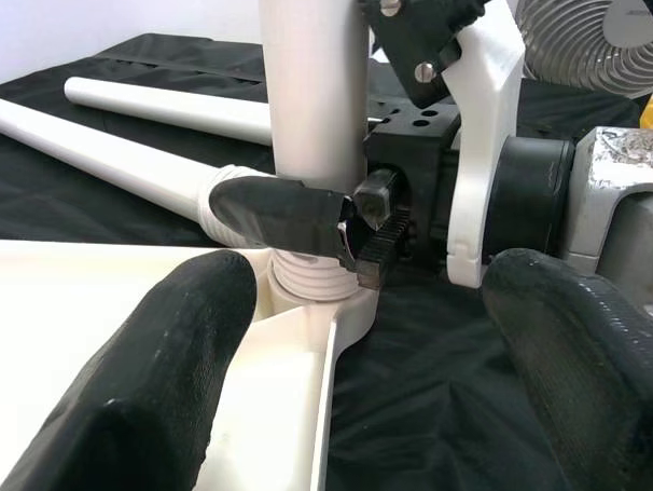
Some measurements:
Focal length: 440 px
Prompt: the depth at the spot at (555, 186) in mm? Answer in a sentence.
Response: The range from the camera to the spot at (555, 186) is 123 millimetres.

Prompt: Is the spot at (60, 62) at a shallower depth than the spot at (547, 340)?
Response: No

Prompt: I'd like to know which is nearer the camera: the spot at (337, 98) or the spot at (488, 407). Answer in a sentence.
Response: Of the spot at (337, 98) and the spot at (488, 407), the lower depth value goes to the spot at (337, 98).

Prompt: How far off is the spot at (337, 98) from the spot at (134, 93) in mm? Answer in a sentence.
Response: The estimated distance from the spot at (337, 98) to the spot at (134, 93) is 349 millimetres.

Prompt: What's the camera depth reading for the spot at (569, 330) in mm? Answer in a sentence.
Response: The distance between the lens and the spot at (569, 330) is 70 millimetres.

Prompt: The spot at (134, 93) is how far from the camera in mm? Answer in a sentence.
Response: The picture puts the spot at (134, 93) at a depth of 424 millimetres.

Prompt: What is the direct line distance between the spot at (555, 186) and the spot at (488, 407) in mm? Answer in a sentence.
Response: The distance of the spot at (555, 186) from the spot at (488, 407) is about 108 millimetres.

Prompt: The spot at (547, 340) to the spot at (60, 62), how far in mm? Answer in a sentence.
Response: Measured point to point, the spot at (547, 340) and the spot at (60, 62) are 691 millimetres apart.

